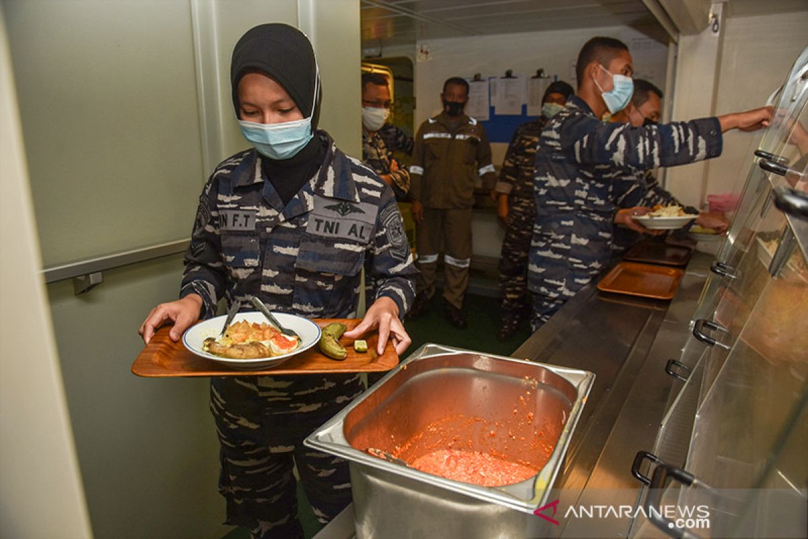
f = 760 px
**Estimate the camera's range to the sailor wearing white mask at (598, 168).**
7.8 ft

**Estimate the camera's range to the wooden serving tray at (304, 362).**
4.8 ft

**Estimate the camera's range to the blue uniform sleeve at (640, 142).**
7.1 ft

